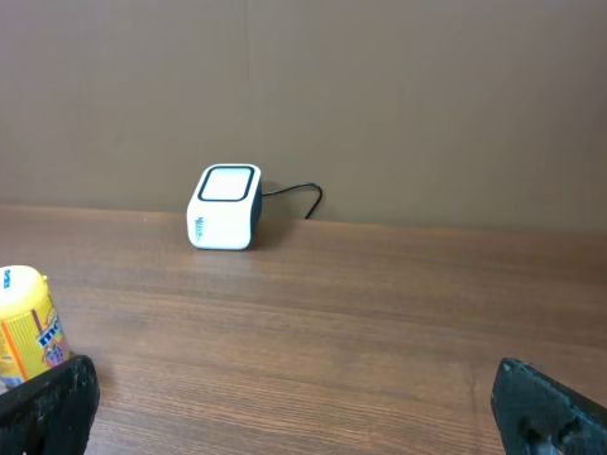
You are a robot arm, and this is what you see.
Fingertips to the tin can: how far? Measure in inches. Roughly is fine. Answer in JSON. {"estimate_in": 12}
